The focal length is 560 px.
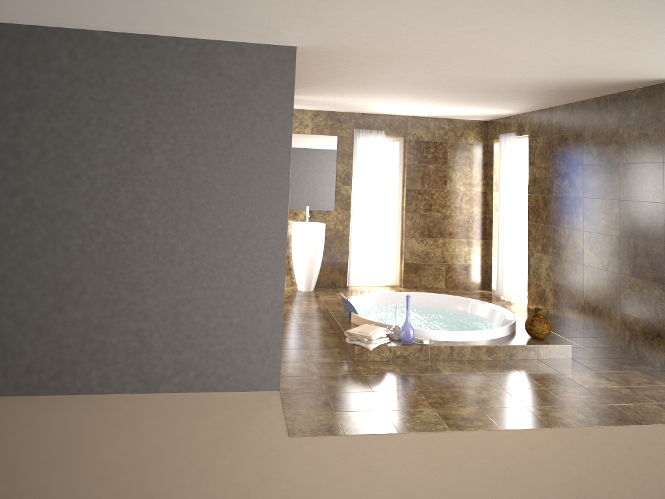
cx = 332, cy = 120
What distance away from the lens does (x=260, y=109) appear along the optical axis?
4164mm

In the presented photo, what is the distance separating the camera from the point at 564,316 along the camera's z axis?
632cm

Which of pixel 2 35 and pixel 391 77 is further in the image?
pixel 391 77

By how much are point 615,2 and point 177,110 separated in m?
2.89

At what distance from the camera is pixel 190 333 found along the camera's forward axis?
3.93 m

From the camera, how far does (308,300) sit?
6998 millimetres

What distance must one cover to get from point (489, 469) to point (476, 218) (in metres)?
5.53

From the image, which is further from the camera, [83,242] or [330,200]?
[330,200]

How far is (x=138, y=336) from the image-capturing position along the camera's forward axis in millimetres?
3869

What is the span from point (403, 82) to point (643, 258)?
9.00 feet

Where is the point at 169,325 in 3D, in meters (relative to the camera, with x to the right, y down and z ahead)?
(-1.14, 1.43, 3.91)

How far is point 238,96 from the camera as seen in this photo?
4.14 m

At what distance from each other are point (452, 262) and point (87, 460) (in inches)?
241

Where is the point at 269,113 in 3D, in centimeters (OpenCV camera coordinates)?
(-47, -5, 417)

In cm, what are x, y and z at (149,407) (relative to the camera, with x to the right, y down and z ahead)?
(-118, 185, 362)

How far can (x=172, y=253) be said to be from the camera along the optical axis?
3.96m

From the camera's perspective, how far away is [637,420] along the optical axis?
375 centimetres

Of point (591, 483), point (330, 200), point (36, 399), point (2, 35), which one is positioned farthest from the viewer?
point (330, 200)

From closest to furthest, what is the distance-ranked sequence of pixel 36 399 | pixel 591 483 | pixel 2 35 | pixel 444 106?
pixel 591 483, pixel 36 399, pixel 2 35, pixel 444 106

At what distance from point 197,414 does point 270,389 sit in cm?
60

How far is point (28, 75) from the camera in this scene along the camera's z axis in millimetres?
3914

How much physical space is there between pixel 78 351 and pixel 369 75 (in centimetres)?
322

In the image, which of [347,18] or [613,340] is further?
[613,340]
